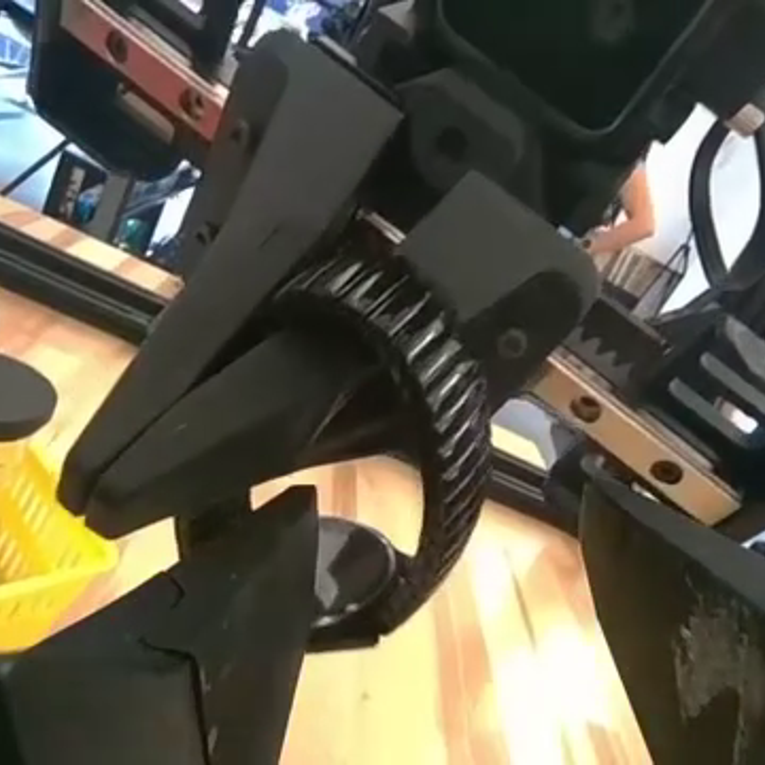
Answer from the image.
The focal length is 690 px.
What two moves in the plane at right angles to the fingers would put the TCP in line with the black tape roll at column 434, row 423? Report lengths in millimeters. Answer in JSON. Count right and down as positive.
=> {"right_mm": -4, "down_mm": -15}
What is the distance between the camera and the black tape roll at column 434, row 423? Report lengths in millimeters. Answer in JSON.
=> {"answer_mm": 102}
